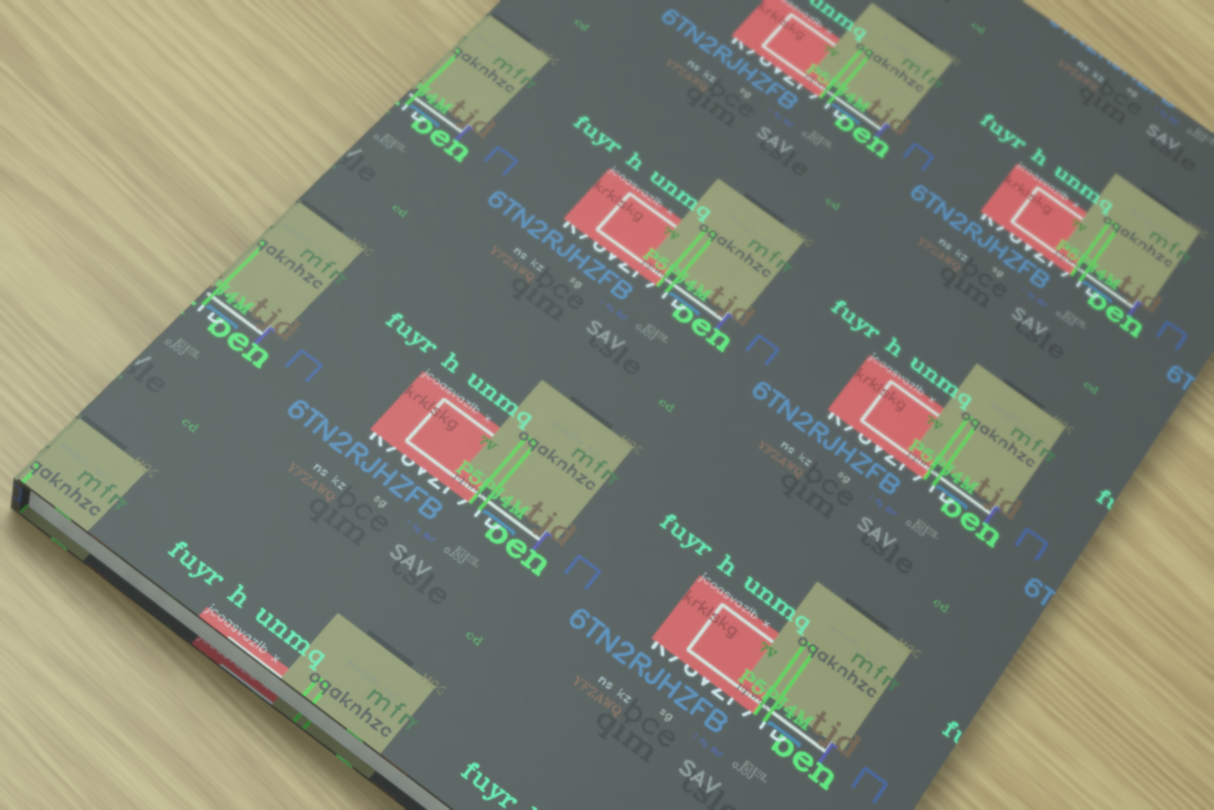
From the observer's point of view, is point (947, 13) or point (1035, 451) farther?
point (947, 13)

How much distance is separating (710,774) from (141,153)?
6.60 inches

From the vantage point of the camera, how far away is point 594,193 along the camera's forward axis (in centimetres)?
50.2

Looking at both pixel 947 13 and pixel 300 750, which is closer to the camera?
pixel 300 750

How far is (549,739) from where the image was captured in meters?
0.440

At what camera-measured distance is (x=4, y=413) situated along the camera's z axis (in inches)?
18.09

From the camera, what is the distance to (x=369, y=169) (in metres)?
0.491

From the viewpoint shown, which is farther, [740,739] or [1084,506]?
[1084,506]

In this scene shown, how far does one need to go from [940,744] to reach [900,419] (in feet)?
0.225

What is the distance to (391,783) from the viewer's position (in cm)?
44.1

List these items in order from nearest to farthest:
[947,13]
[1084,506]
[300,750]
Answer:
[300,750] → [1084,506] → [947,13]

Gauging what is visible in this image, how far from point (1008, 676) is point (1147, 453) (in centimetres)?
6.5

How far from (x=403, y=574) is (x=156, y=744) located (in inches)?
2.06

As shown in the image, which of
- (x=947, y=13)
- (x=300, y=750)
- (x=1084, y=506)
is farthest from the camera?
(x=947, y=13)

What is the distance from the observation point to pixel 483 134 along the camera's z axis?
0.503 meters

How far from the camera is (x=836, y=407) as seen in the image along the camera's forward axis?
491 millimetres

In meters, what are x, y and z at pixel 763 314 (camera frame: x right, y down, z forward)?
(0.031, -0.018, 0.498)

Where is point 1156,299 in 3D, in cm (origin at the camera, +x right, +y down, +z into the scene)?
(11.5, -2.2, 52.5)

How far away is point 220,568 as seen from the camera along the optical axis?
441 mm

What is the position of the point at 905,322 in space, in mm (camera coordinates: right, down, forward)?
(60, -17, 506)

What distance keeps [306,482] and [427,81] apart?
0.097 meters

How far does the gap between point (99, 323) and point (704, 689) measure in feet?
0.438

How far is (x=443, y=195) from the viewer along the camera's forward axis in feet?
1.616
